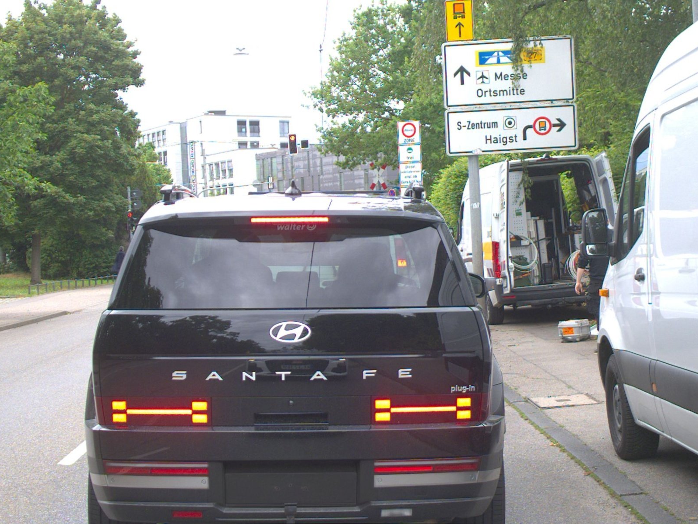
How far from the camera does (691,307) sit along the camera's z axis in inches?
301

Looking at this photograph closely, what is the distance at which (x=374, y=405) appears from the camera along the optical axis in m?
5.99

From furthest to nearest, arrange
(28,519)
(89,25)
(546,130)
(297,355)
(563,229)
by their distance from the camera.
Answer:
(89,25)
(563,229)
(546,130)
(28,519)
(297,355)

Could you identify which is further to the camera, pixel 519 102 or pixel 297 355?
pixel 519 102

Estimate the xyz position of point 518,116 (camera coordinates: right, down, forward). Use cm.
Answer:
(260, -221, 2285)

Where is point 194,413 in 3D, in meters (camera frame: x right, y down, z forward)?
(-0.62, 0.60, 5.95)

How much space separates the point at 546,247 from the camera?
23521 millimetres

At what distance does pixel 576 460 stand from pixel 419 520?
14.5 ft

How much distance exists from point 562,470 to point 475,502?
12.8ft

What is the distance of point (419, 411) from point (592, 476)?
379cm

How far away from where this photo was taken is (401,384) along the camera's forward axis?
6009mm

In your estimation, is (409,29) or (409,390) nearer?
(409,390)

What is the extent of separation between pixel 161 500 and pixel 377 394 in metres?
0.97

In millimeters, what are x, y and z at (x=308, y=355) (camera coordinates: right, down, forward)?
(-161, 369, 5959)

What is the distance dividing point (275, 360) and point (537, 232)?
1774 cm

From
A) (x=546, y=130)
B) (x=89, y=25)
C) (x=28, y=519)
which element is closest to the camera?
(x=28, y=519)

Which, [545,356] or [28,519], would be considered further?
[545,356]

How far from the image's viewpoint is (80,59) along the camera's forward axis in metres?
58.3

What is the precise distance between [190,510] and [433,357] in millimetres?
1150

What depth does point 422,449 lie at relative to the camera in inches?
237

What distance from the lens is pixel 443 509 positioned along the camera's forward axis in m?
6.05

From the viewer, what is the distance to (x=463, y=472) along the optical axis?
19.9ft

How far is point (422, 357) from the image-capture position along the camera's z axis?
599cm
